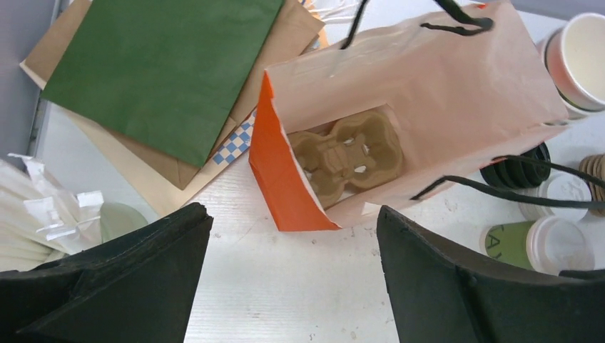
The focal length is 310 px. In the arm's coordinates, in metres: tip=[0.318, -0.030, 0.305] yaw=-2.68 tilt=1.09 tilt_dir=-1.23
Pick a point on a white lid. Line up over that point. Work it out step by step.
White lid: pixel (559, 248)
Spot straight below the gripper: (251, 226)
Offset right in the picture ~ 0.390 m
Offset up in the picture ~ -0.026 m
Picture right, in the arm's axes = (cos(yaw), sin(yaw)) = (cos(-2.68), sin(-2.68)) = (-0.895, -0.445)
Picture up, in the arm's axes = (-sin(yaw), cos(yaw)) = (0.445, -0.895)
Move = offset right * picture right + offset up * picture up = 0.390 * (-0.895, -0.445) + (-0.026) * (0.445, -0.895) = (-0.361, -0.150) m
New position = tip + move = (0.318, -0.030) + (-0.361, -0.150) = (-0.043, -0.180) m
Distance to move = sqrt((-0.361)**2 + (-0.150)**2) = 0.391 m
Lined up before moving (within 0.02 m)? 0.391 >= 0.02, so no
